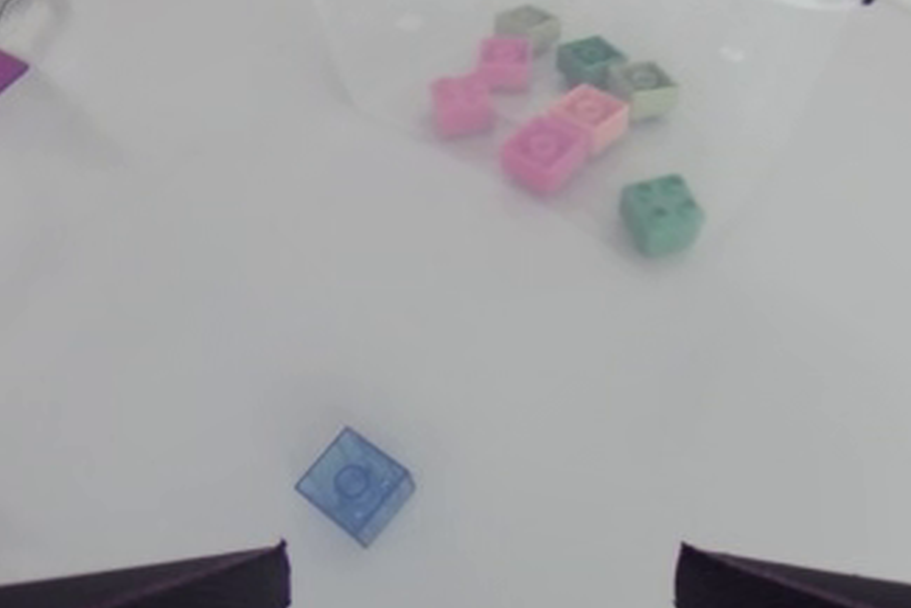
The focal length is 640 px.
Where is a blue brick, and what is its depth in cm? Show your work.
Position in the image: (354, 486)
Endpoints: (321, 456), (393, 515)
Size in pixels = √((393 − 321)² + (515 − 456)²) = 93 px
Real size ≈ 3.5 cm
Distance from the camera = focal length × real size ÷ size in pixels = 640 × 3.5 ÷ 93 = 24.1 cm
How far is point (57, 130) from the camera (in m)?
0.389
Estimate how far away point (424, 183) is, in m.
0.324
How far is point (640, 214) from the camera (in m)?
0.281
